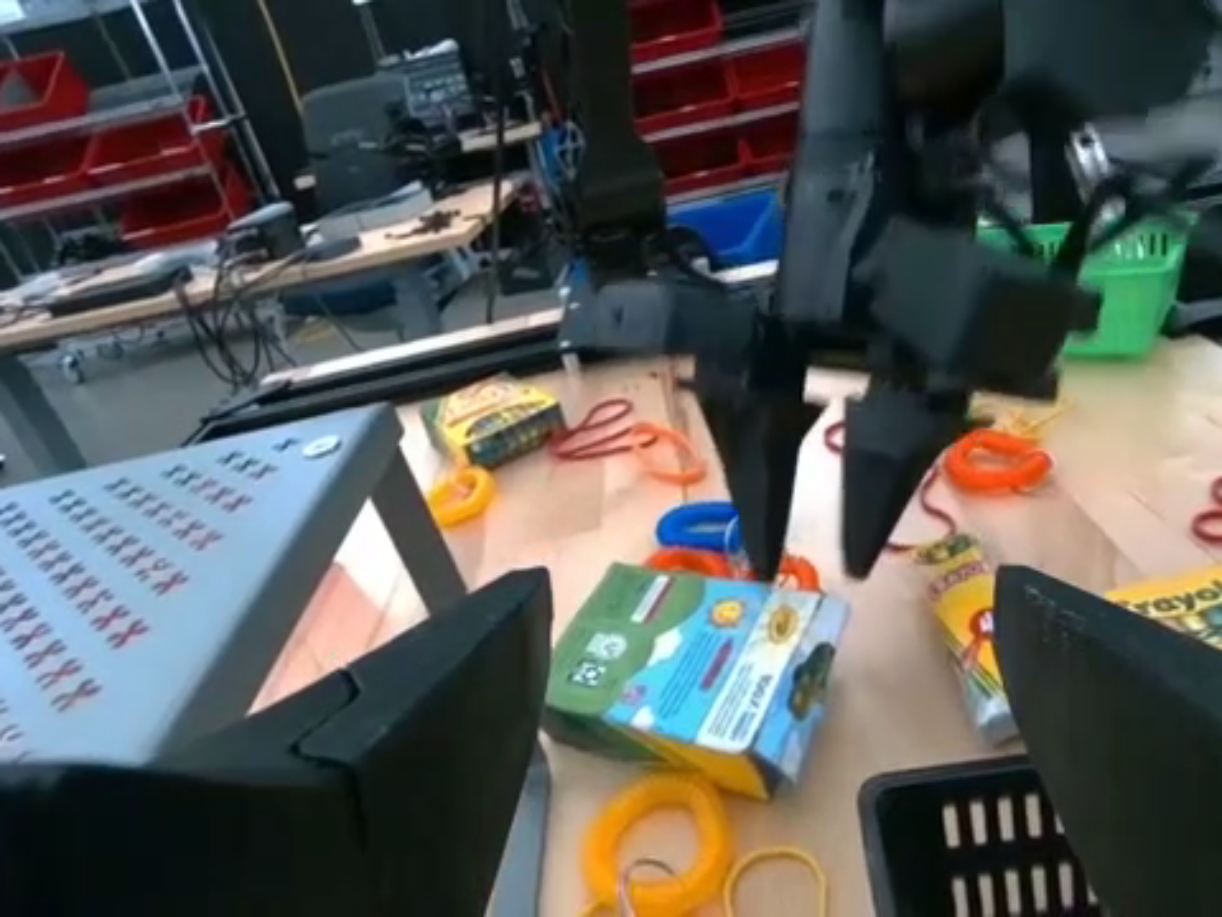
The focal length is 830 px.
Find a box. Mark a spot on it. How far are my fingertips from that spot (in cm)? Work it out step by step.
Where the fingertips would meet: at (780, 610), depth ≈ 11.0 cm
Box: at (693, 653), depth ≈ 30.2 cm
Ahead = object depth - fingertip depth = 30.2 - 11.0 = 19.2 cm
Right of the fingertips ≈ -1.4 cm
Down from the fingertips ≈ 5.0 cm
Distance = sqrt(ahead^2 + right^2 + down^2) = sqrt(19.2^2 + (-1.4)^2 + 5.0^2) = 19.9 cm
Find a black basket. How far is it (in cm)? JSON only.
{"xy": [966, 844], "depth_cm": 21.2}
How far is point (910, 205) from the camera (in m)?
0.269
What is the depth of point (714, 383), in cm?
27.0
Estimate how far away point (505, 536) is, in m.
0.468
